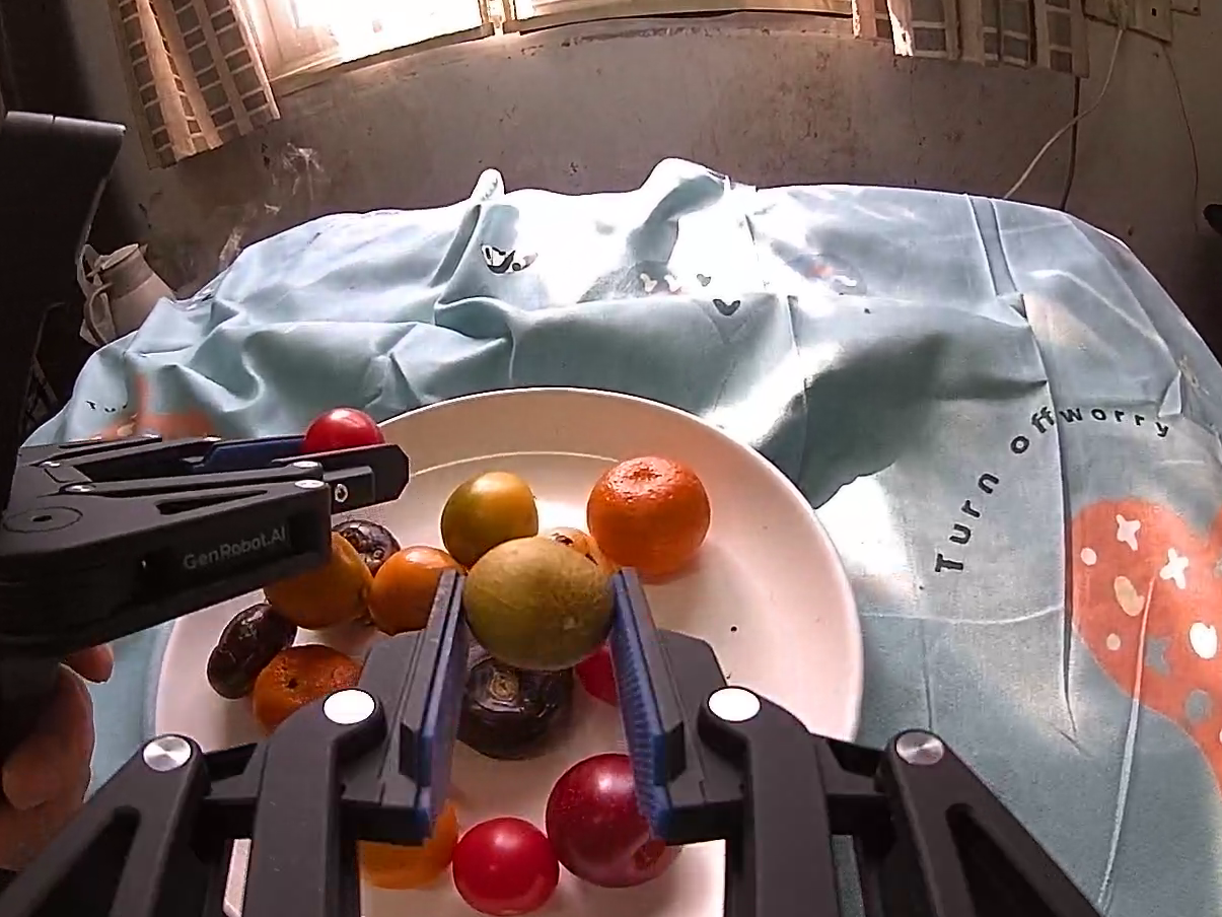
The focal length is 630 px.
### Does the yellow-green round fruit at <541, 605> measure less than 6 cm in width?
yes

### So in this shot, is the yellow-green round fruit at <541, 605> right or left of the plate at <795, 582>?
left

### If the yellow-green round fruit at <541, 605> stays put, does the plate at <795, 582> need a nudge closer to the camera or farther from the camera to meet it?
closer

